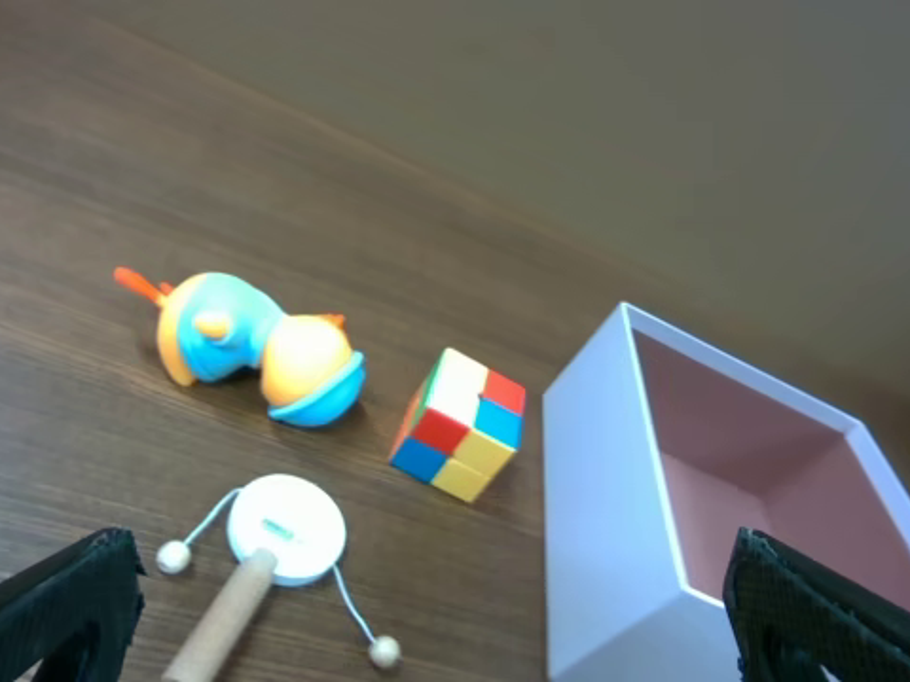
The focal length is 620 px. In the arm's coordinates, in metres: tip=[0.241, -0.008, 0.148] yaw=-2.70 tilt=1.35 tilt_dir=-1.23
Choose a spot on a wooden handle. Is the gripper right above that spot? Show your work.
Wooden handle: at (209, 645)
Spot straight below the gripper: below the picture
Offset right in the picture ≈ -0.014 m
Offset up in the picture ≈ 0.042 m
Picture right, in the arm's axes = (cos(yaw), sin(yaw)) = (cos(-2.70), sin(-2.70)) = (-0.904, -0.427)
Picture up, in the arm's axes = (-sin(yaw), cos(yaw)) = (0.427, -0.904)
Move = offset right × picture right + offset up × picture up = -0.014 × (-0.904, -0.427) + 0.042 × (0.427, -0.904) = (0.031, -0.032) m
Goal = tip + move = (0.241, -0.008) + (0.031, -0.032) = (0.272, -0.040) m
Length of the move = √(0.031² + (-0.032)²) = 0.045 m
Lined up (within 0.02 m)? 0.045 ≥ 0.02, so no
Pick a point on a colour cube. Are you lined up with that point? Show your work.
Colour cube: at (461, 427)
Spot straight below the gripper: below the picture
Offset right in the picture ≈ 0.069 m
Offset up in the picture ≈ 0.148 m
Picture right, in the arm's axes = (cos(yaw), sin(yaw)) = (cos(-2.70), sin(-2.70)) = (-0.904, -0.427)
Picture up, in the arm's axes = (-sin(yaw), cos(yaw)) = (0.427, -0.904)
Move = offset right × picture right + offset up × picture up = 0.069 × (-0.904, -0.427) + 0.148 × (0.427, -0.904) = (0.001, -0.163) m
Goal = tip + move = (0.241, -0.008) + (0.001, -0.163) = (0.242, -0.171) m
Length of the move = √(0.001² + (-0.163)²) = 0.163 m
Lined up (within 0.02 m)? 0.163 ≥ 0.02, so no
